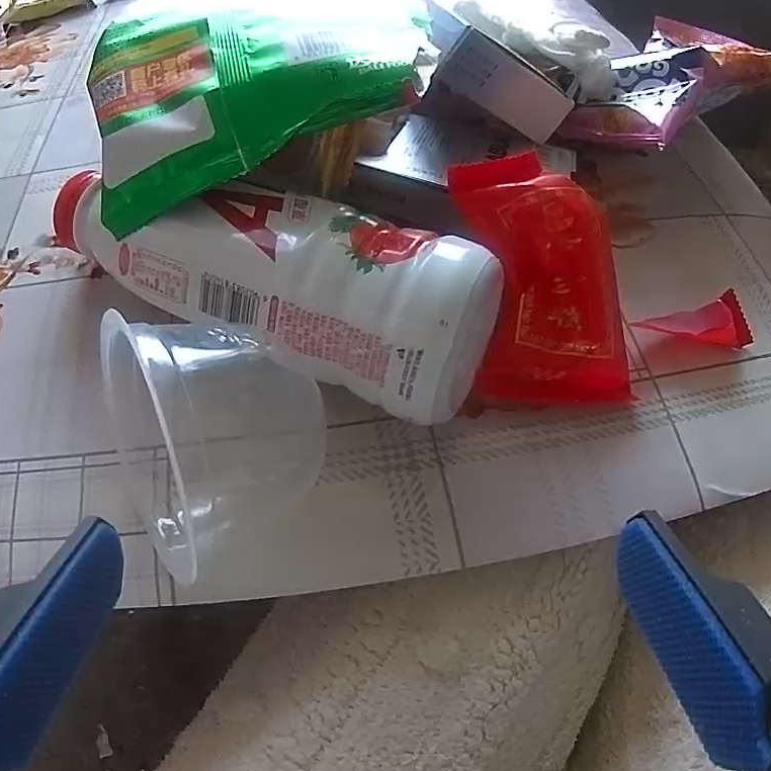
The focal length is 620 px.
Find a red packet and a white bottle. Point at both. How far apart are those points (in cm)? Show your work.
Red packet: at (557, 344), depth ≈ 23.9 cm
White bottle: at (365, 304), depth ≈ 19.8 cm
Gap across the image ≈ 7.6 cm
Depth gap = 23.9 - 19.8 = 4.1 cm
Straight-line distance = √(gap across the image² + depth gap²) = √(7.6² + 4.1²) = 8.6 cm
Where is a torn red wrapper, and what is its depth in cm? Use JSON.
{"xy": [719, 322], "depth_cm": 26.3}
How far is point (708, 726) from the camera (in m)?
0.066
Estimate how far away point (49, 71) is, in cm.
42.6
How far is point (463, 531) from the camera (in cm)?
21.8
